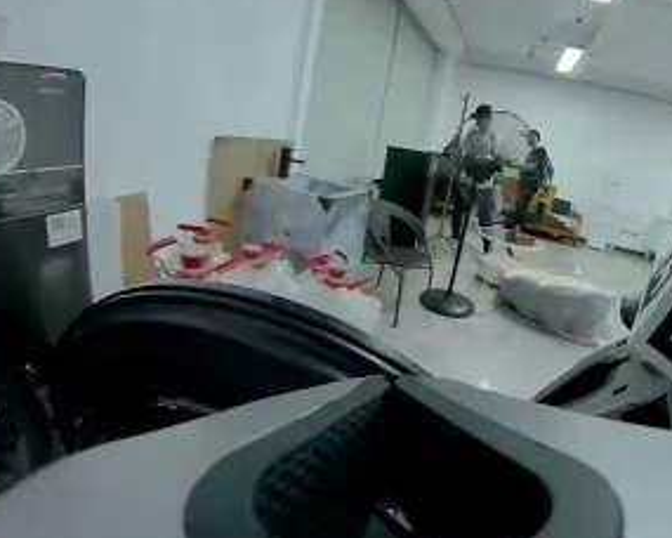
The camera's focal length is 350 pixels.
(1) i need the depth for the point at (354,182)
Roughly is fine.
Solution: 3.53m
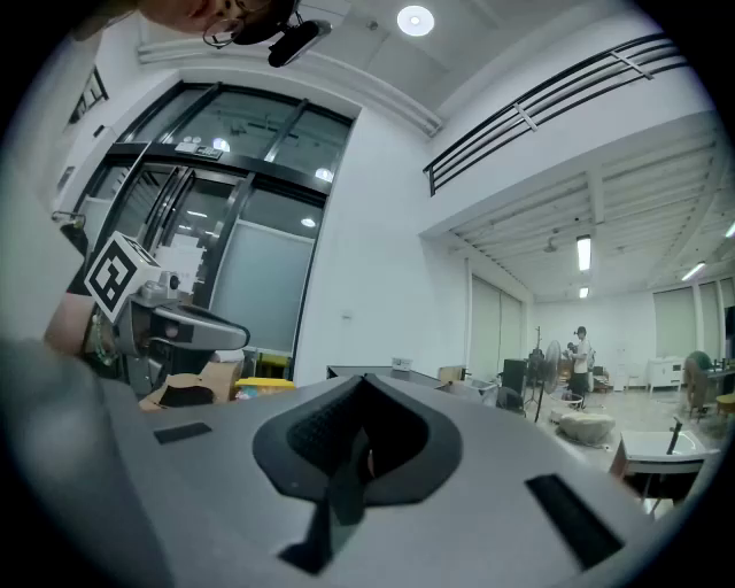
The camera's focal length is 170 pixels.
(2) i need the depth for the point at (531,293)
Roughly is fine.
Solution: 4.48m
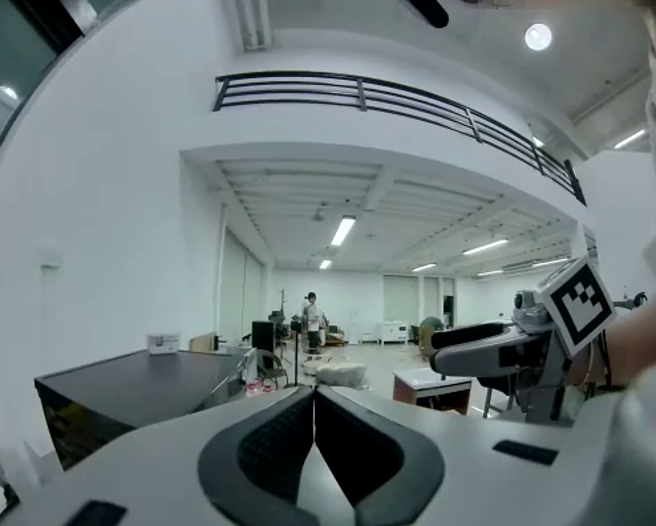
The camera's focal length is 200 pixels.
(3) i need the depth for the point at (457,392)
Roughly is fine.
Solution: 1.42m
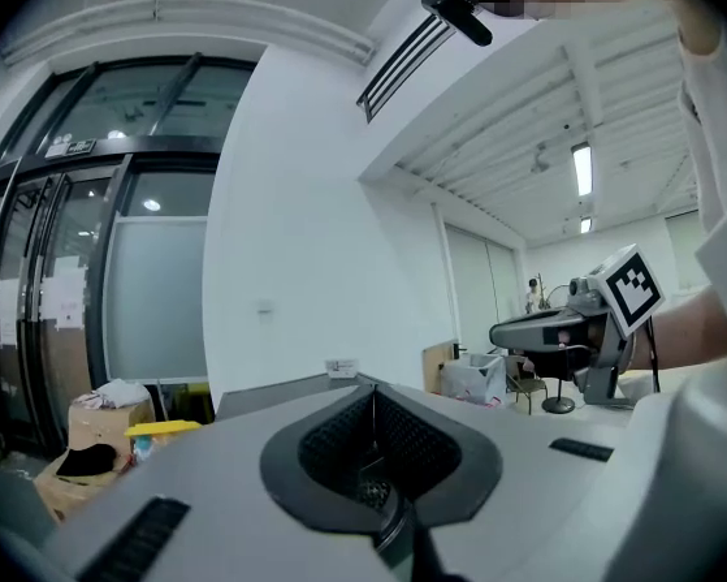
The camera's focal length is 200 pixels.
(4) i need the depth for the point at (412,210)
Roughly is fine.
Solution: 2.12m
